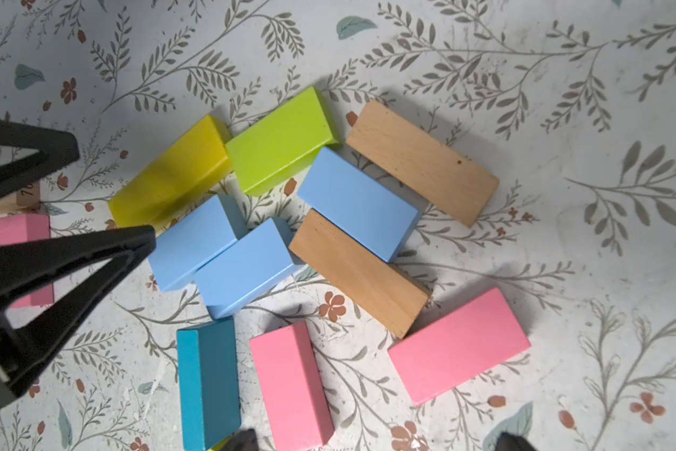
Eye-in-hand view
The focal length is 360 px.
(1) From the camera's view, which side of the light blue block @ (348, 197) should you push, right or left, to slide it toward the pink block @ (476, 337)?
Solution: left
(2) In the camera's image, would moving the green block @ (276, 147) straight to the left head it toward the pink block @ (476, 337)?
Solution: no
